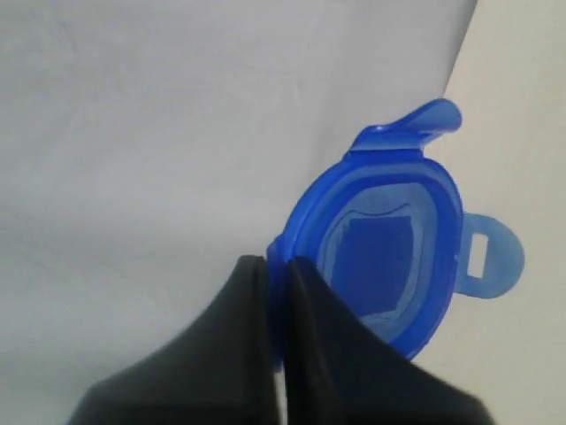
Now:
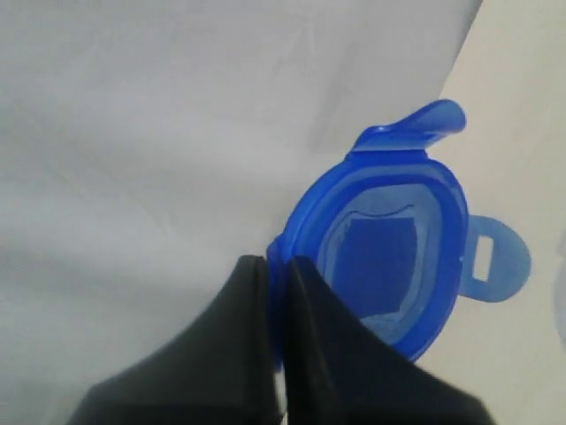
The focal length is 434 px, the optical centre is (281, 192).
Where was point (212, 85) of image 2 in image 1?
[198, 156]
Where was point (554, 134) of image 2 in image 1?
[557, 180]
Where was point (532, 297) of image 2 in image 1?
[557, 356]
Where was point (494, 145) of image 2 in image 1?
[495, 188]
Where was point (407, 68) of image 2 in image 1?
[394, 109]
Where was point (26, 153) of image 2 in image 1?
[13, 254]
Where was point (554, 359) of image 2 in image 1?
out of view
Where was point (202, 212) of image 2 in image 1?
[203, 283]
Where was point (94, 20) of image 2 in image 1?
[67, 112]
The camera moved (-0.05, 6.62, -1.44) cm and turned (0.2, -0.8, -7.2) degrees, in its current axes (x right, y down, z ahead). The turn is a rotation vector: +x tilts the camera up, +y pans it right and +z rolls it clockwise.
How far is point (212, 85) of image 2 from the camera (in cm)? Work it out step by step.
In image 1: (198, 156)
Lens distortion: small
Corrected for the turn = (198, 156) rotated by (-0.2, 0.8, 7.2) degrees = (209, 148)
Disparity in y = 148 - 85 = 63 px
Pixels from centre = 148 - 192 = -44 px
Depth = (focal length * move down - pixels from centre * move ahead) / disparity = (434 * 6.62 - (-44) * (-1.44)) / 63 = (2873.08 - 63.36) / 63 = 2809.72 / 63 = 44.6 cm
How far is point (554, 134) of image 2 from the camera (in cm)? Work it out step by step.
In image 1: (557, 180)
Lens distortion: small
Corrected for the turn = (557, 180) rotated by (-0.2, 0.8, 7.2) degrees = (565, 217)
Disparity in y = 217 - 134 = 83 px
Pixels from centre = 217 - 192 = 25 px
Depth = (focal length * move down - pixels from centre * move ahead) / disparity = (434 * 6.62 - 25 * (-1.44)) / 83 = (2873.08 - (-36)) / 83 = 2909.08 / 83 = 35.0 cm
